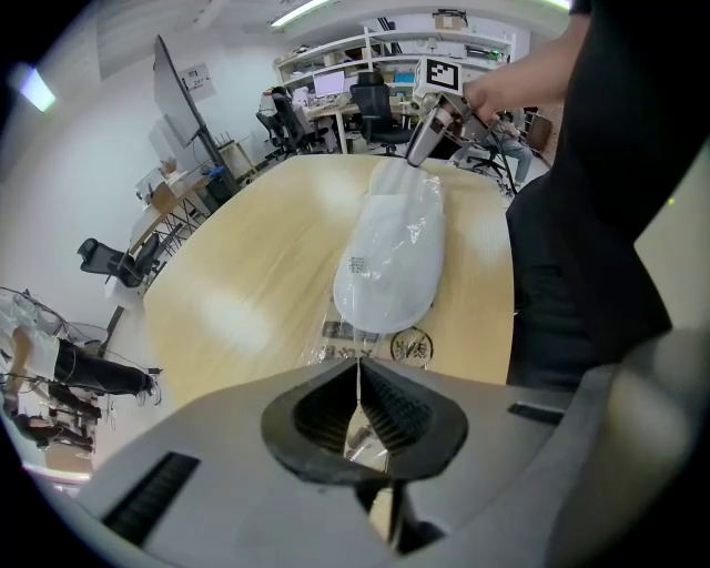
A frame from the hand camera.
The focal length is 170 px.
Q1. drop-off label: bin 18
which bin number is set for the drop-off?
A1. The drop-off is set to bin 18.

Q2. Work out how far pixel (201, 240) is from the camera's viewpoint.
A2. Close to 287 mm.

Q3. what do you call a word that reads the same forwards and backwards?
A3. It's called a palindrome.

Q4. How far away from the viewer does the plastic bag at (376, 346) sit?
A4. Around 142 mm.

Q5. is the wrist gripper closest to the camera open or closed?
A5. Its finger tips look closed together.

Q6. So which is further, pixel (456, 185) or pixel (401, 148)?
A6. Farther: pixel (401, 148)

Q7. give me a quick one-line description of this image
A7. A fisheye gripper view of a light wood table in an office, with a flat white item in clear plastic on it and a person in black holding a second gripper device at its far end.

